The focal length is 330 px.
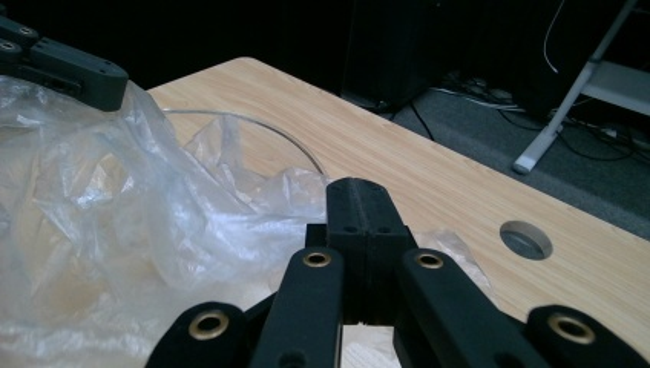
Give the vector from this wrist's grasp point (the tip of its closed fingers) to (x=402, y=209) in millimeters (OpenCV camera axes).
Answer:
(75, 21, 247)

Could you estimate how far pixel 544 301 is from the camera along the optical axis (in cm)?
28.6

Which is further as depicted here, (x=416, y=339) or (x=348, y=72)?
(x=348, y=72)

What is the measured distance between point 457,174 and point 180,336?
0.401 m

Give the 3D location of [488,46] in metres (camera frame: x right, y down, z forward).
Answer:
(0.940, -0.785, 1.899)

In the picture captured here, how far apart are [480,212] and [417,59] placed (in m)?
1.360

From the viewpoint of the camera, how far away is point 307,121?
0.477 metres

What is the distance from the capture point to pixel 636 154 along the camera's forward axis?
5.048ft

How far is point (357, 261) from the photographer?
0.080 metres

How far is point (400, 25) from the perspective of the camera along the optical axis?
137.0 centimetres

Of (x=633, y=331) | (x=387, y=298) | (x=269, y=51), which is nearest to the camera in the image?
(x=387, y=298)

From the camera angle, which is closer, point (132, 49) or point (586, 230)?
point (586, 230)

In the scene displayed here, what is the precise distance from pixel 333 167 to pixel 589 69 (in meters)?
1.516

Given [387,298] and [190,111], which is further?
[190,111]

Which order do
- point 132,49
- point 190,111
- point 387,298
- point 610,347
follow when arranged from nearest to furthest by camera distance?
point 610,347 → point 387,298 → point 190,111 → point 132,49

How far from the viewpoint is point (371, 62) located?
1.510 meters

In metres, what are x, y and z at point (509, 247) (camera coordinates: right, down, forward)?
(0.183, 0.063, 0.327)

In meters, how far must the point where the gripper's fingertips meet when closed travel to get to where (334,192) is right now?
0.007

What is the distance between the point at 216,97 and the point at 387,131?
0.268 meters

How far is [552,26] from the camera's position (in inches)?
59.16

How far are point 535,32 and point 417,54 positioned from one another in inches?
25.44

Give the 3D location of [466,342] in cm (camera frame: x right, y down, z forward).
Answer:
(2.0, 2.3, 4.8)

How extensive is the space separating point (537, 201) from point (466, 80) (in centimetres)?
187.4

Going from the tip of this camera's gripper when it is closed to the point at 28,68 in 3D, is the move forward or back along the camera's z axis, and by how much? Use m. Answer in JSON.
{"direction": "forward", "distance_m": 0.047}

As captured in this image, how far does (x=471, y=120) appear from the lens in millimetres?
1708

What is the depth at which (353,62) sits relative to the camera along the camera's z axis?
1.531m

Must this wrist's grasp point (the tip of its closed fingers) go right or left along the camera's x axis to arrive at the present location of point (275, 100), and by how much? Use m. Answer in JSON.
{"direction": "left", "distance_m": 0.085}
